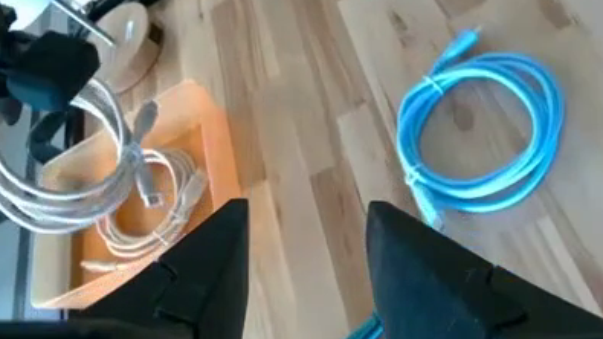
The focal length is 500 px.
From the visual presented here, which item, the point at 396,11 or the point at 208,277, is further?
the point at 396,11

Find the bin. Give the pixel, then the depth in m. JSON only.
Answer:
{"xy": [209, 142], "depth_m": 0.506}

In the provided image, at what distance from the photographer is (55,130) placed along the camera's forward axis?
70.2 centimetres

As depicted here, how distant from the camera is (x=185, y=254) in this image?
78 mm

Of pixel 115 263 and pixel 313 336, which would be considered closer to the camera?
pixel 313 336

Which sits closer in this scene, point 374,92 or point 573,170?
point 573,170

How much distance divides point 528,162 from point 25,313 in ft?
6.92

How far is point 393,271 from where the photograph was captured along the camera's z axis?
0.09 m

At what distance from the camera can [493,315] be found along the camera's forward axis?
63mm

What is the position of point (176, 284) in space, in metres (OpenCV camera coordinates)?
(-0.018, 0.016, 0.069)

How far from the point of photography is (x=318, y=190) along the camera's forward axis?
1.610 feet

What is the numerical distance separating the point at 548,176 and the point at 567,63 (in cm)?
10.1

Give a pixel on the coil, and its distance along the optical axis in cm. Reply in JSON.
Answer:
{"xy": [54, 165], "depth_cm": 61.0}

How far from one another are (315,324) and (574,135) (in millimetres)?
262

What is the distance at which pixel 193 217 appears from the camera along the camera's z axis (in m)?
0.54

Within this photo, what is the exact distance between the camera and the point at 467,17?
1.587 feet

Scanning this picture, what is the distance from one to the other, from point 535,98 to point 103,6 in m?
0.68

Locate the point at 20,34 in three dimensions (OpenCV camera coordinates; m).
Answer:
(-0.209, -0.100, 0.347)

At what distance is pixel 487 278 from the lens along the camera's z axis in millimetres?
72
